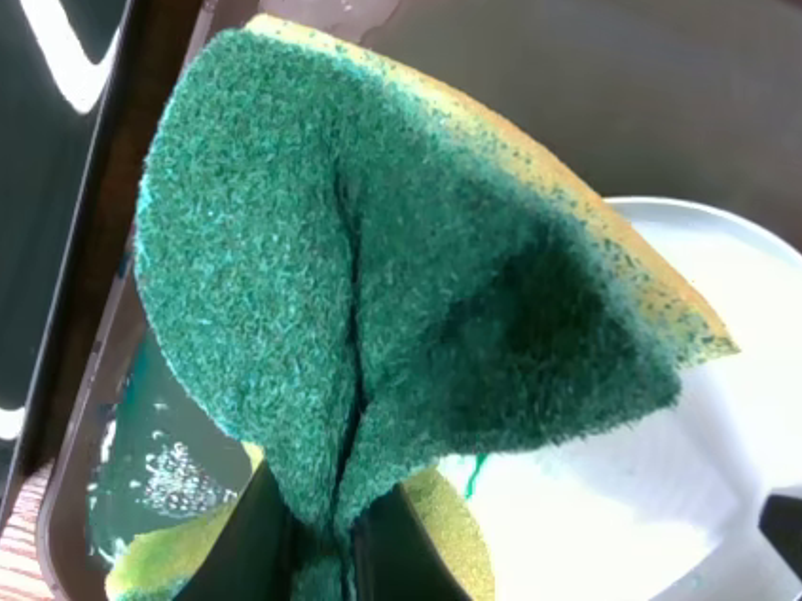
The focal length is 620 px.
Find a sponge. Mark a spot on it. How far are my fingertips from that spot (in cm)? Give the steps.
Where the fingertips would meet: at (322, 479), depth ≈ 9.5 cm
Sponge: at (385, 260), depth ≈ 7.8 cm
Forward = object depth - fingertip depth = 7.8 - 9.5 = -1.7 cm
Right of the fingertips ≈ 0.8 cm
Down from the fingertips ≈ -3.4 cm
Total distance = √(forward² + right² + down²) = √((-1.7)² + 0.8² + (-3.4)²) = 3.9 cm
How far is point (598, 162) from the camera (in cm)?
20.4
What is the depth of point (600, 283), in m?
0.070
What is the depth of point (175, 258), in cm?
8.2
